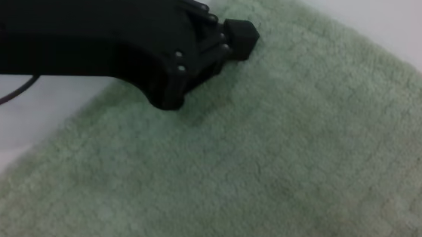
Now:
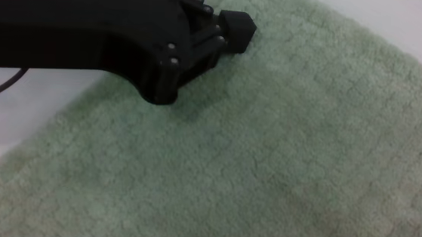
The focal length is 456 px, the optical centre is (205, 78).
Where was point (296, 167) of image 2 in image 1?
[298, 171]
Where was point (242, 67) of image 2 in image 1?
[245, 75]
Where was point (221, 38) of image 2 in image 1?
[226, 46]
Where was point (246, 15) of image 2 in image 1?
[249, 24]
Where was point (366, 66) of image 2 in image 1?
[366, 74]
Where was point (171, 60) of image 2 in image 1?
[179, 67]
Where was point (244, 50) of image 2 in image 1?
[247, 58]
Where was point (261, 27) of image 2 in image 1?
[264, 36]
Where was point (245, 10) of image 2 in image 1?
[248, 19]
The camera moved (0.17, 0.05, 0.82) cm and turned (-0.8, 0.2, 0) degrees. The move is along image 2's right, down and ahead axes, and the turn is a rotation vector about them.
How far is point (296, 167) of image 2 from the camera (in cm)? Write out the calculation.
In image 1: (298, 171)
Lens distortion: small
Without the rotation = (298, 171) rotated by (0.8, -0.2, 0) degrees = (296, 164)
Shift in y = 164 − 167 = -3 px, too small to triangulate
Depth by eye ≈ 22.3 cm
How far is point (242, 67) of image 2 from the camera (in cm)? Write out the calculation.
In image 1: (245, 75)
Lens distortion: small
Without the rotation = (245, 75) rotated by (0.8, -0.2, 0) degrees = (243, 69)
Shift in y = 69 − 67 = 2 px, too small to triangulate
Depth by eye ≈ 25.3 cm
